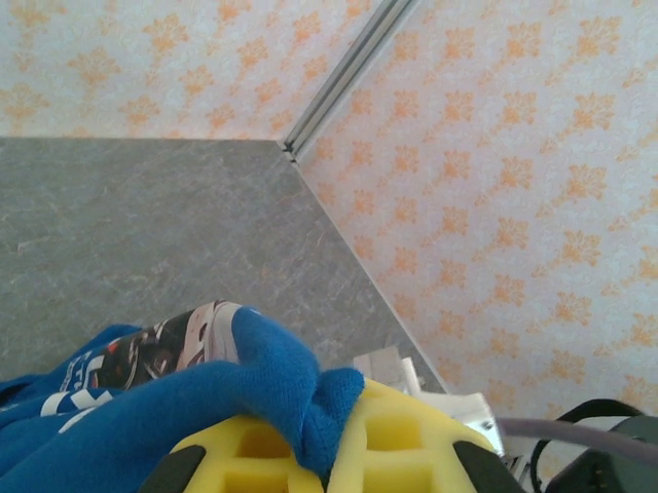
Work out how far the spot at pixel (x=622, y=350) is from the camera's viewpoint. I need it in cm.
Answer:
56.7
i need the depth for the spot at pixel (x=427, y=118)
I need it in cm.
Answer:
68.7
Tell me how far it is between the spot at pixel (x=175, y=15) and the spot at pixel (x=541, y=100). I need it in cm.
Answer:
50.5
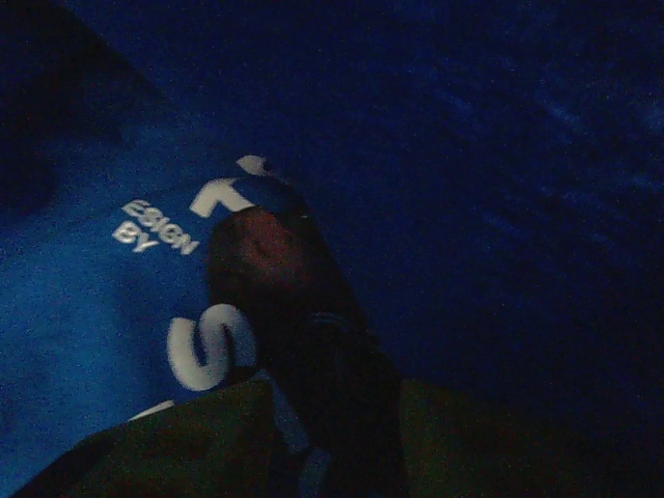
Work out how far the spot at pixel (x=156, y=417) is from the camera's viewpoint. I need it in cm.
Answer:
7.1
i need the depth for the spot at pixel (x=45, y=368)
I need it in cm.
Answer:
11.5
Tell me how far it is between the spot at pixel (x=45, y=458) and the spot at pixel (x=184, y=431). I need it in cm.
Answer:
6.6
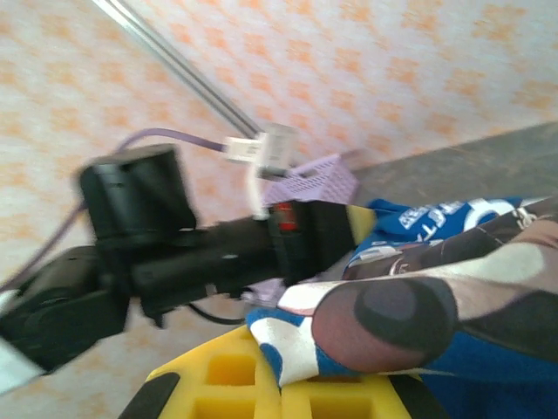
Work out how far the spot at pixel (x=299, y=90) is from the camera's viewpoint. I need it in cm.
Answer:
69.6
i need the depth for the spot at pixel (x=290, y=42)
I need it in cm.
Answer:
60.4
Tell me how far it is between the spot at pixel (x=13, y=349) and the spot at pixel (x=299, y=90). I need it in cm.
Answer:
61.6
